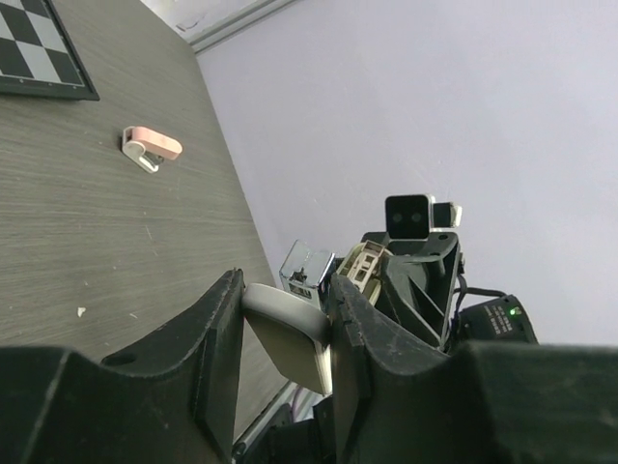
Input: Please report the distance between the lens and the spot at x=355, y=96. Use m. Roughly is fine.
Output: 0.84
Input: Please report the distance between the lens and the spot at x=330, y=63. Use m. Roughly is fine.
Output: 0.85
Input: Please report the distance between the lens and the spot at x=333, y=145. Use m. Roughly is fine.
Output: 0.84
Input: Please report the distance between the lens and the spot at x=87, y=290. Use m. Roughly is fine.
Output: 0.35
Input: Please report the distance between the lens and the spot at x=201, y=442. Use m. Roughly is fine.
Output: 0.08
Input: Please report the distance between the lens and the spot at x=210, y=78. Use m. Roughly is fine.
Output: 0.90
